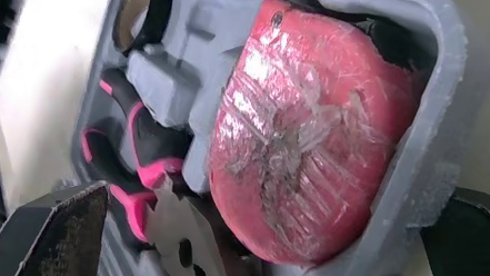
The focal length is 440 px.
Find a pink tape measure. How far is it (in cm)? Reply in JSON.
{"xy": [303, 135], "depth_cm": 9.0}
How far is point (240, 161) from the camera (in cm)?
10.5
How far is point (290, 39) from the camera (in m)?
0.094
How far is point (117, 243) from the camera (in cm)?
17.4
